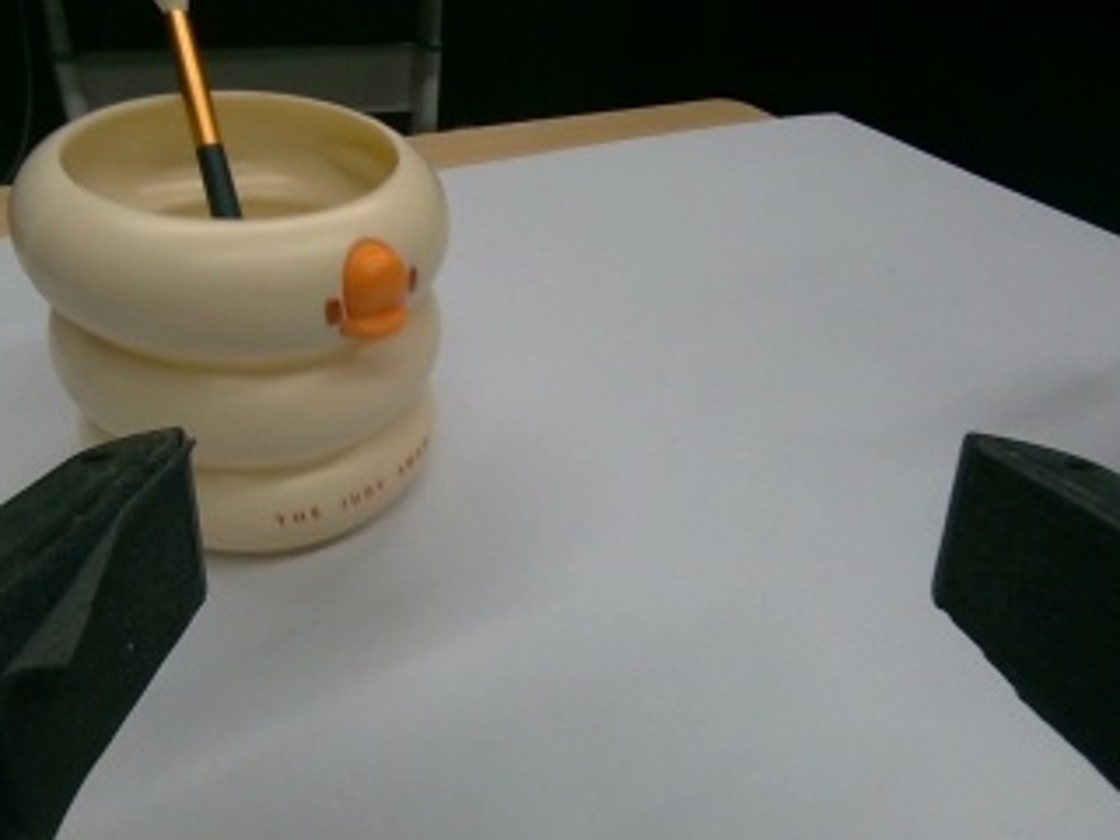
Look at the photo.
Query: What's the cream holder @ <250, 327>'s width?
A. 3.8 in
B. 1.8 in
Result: A. 3.8 in
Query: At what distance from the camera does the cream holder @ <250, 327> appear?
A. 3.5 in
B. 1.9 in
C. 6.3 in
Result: C. 6.3 in
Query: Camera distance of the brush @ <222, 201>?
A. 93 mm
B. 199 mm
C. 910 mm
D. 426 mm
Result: B. 199 mm
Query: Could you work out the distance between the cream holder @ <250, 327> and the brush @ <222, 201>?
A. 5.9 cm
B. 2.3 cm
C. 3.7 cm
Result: A. 5.9 cm
